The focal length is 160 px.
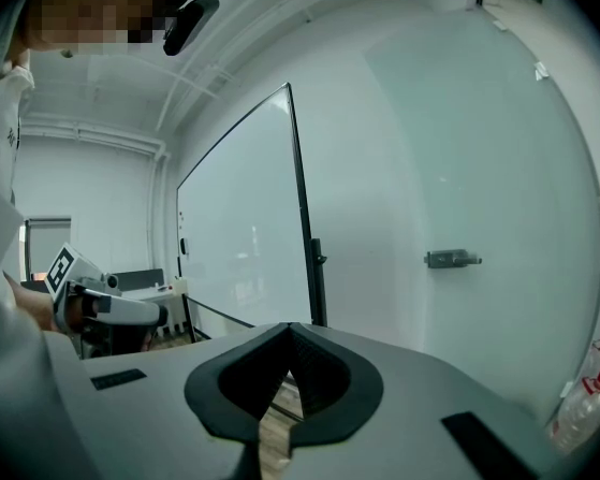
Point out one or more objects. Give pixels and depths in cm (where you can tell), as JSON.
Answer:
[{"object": "whiteboard", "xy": [244, 226], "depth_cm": 61.5}, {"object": "door handle", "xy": [452, 258]}]

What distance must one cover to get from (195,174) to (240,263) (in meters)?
0.756

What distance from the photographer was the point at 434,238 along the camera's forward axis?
698 millimetres

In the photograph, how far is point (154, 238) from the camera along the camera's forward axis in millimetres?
2011

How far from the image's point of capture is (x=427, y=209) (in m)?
0.711

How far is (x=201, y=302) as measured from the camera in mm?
924

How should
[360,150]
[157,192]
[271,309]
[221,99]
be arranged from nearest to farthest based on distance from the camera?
[271,309] → [360,150] → [221,99] → [157,192]

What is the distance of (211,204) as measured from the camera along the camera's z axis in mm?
777

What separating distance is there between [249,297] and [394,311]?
30.68 inches

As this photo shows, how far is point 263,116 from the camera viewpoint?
0.540m

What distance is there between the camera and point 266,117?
1.735 ft

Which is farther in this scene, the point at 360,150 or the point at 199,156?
the point at 199,156

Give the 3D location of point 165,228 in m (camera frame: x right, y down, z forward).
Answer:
(-2.176, -0.197, 2.166)

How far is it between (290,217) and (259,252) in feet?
0.609

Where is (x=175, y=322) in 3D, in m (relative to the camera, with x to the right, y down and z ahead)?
(-2.013, 1.343, 2.050)

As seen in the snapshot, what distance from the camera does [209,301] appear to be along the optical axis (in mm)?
841

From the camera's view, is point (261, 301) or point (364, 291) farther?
point (364, 291)

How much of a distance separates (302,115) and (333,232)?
95.4 centimetres
